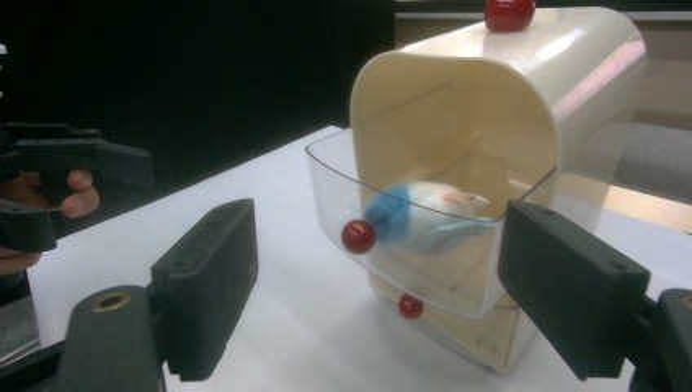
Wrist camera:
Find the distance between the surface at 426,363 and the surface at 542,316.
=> About 20.8 centimetres
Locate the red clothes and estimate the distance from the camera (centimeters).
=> I can't spot any red clothes.
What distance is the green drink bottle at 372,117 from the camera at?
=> There isn't a green drink bottle in this view.
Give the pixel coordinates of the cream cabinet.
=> 572,74
